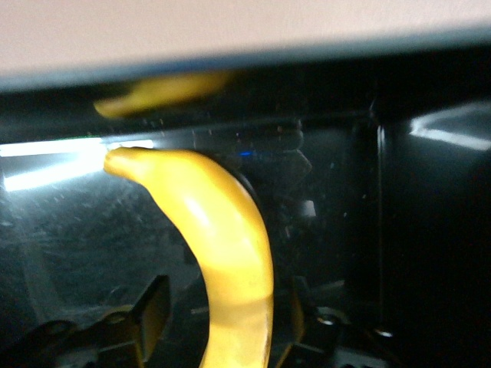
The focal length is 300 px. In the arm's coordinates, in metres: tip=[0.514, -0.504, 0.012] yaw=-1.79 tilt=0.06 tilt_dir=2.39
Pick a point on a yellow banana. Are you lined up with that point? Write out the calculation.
Yellow banana: pixel (163, 91)
Spot straight below the gripper: (229, 299)
Gap right in the picture ≈ -0.011 m
Gap up in the picture ≈ 0.101 m
Picture right, in the arm's axes = (cos(yaw), sin(yaw)) = (cos(-1.79), sin(-1.79)) = (-0.217, -0.976)
Picture up, in the arm's axes = (-sin(yaw), cos(yaw)) = (0.976, -0.217)
Move = gap right × picture right + gap up × picture up = -0.011 × (-0.217, -0.976) + 0.101 × (0.976, -0.217) = (0.101, -0.011) m
New position = tip + move = (0.514, -0.504) + (0.101, -0.011) = (0.615, -0.515) m
Length of the move = √(0.101² + (-0.011)²) = 0.102 m
Lined up (within 0.02 m)? 0.102 ≥ 0.02, so no
